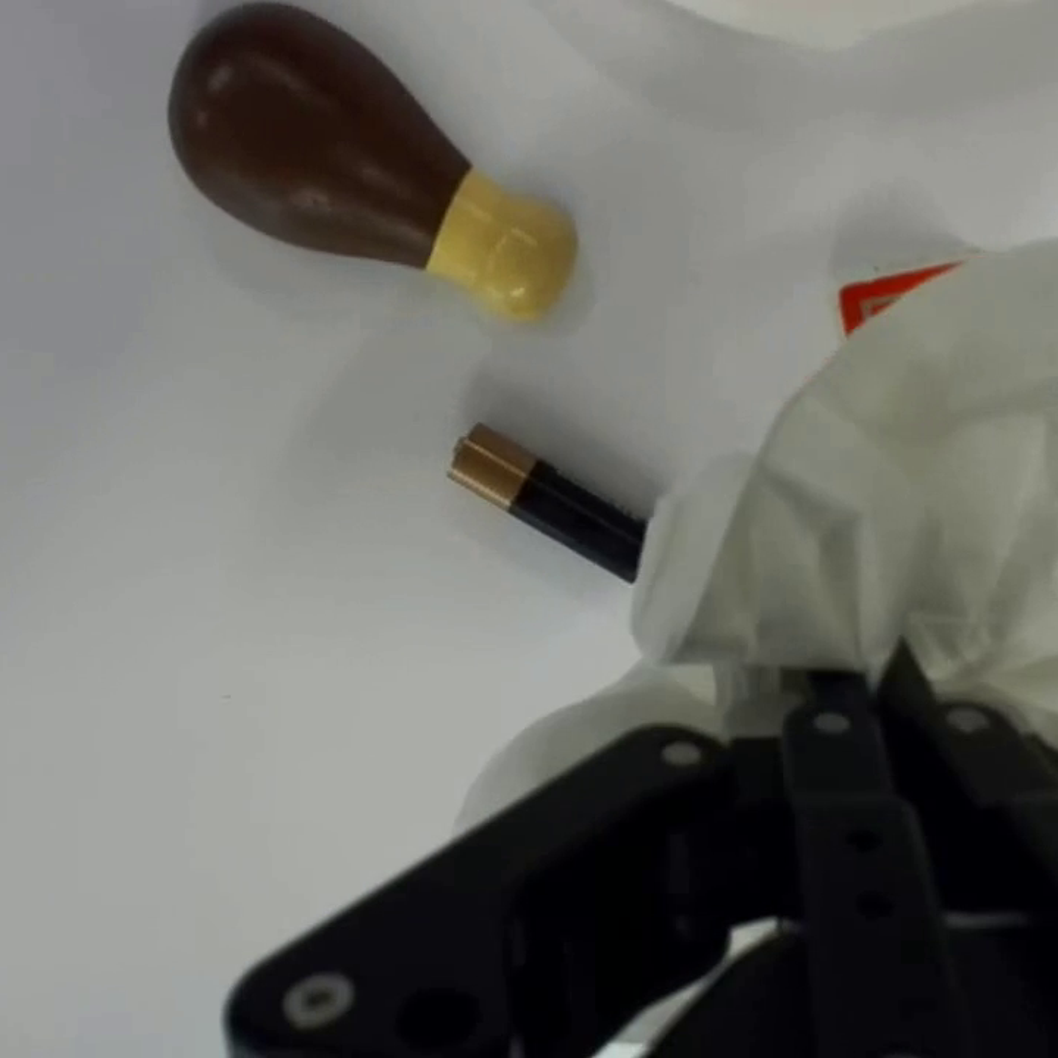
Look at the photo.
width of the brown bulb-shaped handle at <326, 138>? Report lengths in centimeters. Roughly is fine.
4 centimeters, roughly.

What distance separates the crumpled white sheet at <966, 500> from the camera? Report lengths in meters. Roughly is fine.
About 0.15 meters from the camera.

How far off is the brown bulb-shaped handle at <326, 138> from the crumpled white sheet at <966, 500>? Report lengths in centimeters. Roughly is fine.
I'd say 14 centimeters.

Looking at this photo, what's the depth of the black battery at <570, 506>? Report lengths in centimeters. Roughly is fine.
Its depth is about 23 centimeters.

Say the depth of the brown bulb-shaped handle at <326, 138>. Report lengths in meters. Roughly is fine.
About 0.21 meters.

